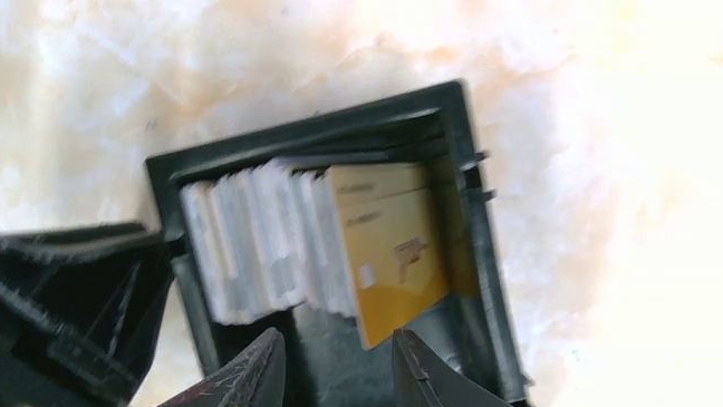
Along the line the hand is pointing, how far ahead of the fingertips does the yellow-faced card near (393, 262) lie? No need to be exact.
51 millimeters
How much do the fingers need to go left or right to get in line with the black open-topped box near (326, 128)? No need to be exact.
5 millimeters left
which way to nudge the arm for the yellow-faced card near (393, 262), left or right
right
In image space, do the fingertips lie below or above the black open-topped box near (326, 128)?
below
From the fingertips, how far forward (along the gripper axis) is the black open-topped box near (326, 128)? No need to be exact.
69 millimeters
